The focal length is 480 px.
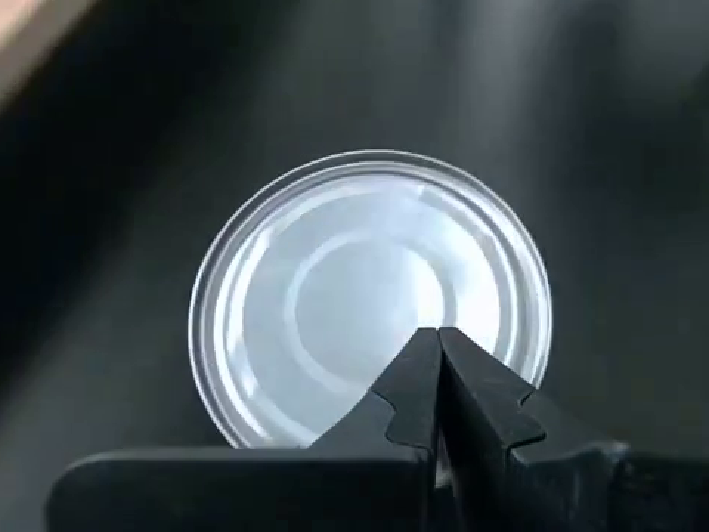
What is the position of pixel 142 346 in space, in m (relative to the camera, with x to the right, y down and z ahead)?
(-0.059, 0.023, 0.139)

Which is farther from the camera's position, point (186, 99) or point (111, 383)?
point (186, 99)

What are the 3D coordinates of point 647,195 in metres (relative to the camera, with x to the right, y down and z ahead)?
(0.085, -0.020, 0.131)

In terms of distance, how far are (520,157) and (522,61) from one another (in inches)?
1.43

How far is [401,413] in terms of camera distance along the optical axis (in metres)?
0.067

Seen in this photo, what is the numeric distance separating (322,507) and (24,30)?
0.217 m

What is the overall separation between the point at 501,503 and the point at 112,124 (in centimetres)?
16.7

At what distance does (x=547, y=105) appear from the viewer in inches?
5.73

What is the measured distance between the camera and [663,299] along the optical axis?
120 millimetres

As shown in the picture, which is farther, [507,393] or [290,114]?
[290,114]

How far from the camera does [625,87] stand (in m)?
0.144

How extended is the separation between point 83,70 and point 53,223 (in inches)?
2.39

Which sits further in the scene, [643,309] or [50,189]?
[50,189]

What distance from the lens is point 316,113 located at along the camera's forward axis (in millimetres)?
157

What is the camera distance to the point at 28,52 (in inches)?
7.24

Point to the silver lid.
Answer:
[350,355]

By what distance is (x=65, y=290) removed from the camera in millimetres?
149

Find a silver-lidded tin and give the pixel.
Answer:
(364, 281)

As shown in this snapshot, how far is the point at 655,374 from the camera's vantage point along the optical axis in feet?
0.377
